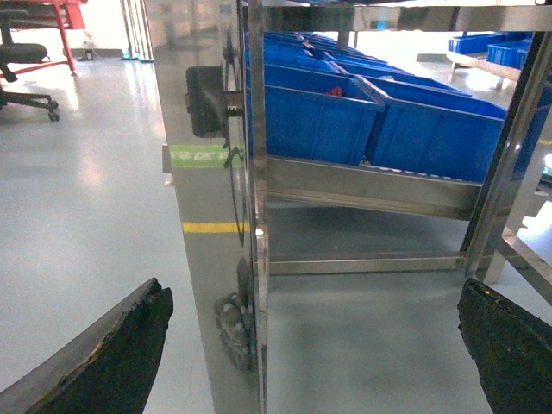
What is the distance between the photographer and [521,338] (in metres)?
0.076

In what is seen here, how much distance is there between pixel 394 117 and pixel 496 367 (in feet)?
2.673

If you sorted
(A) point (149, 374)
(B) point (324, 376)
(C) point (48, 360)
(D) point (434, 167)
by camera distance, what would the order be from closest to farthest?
(C) point (48, 360) < (A) point (149, 374) < (B) point (324, 376) < (D) point (434, 167)

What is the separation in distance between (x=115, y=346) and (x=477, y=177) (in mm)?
1031

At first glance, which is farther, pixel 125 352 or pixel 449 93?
pixel 449 93

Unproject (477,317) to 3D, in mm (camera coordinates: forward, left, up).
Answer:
(90, -51, -27)

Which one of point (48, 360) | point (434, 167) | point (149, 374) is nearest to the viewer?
point (48, 360)

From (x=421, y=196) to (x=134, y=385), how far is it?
898 mm

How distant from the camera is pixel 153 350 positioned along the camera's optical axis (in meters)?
0.091

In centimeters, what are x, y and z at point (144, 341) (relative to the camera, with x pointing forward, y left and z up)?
(8.5, 3.4, -3.1)

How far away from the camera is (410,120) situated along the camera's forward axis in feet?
2.730

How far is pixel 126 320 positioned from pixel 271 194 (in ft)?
2.620

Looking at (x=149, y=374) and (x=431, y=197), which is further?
(x=431, y=197)

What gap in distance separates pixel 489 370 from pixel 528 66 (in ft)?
2.752

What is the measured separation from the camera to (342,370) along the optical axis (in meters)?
0.709

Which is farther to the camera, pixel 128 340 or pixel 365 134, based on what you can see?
pixel 365 134

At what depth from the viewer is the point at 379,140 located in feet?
2.814

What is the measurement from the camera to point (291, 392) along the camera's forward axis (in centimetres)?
66.4

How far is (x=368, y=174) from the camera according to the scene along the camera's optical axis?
0.845m

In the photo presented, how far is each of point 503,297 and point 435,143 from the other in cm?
87.8

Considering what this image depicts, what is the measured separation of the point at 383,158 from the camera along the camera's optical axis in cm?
88.6

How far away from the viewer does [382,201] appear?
0.887 meters

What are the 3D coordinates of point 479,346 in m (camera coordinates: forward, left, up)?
(0.090, -0.052, -0.034)
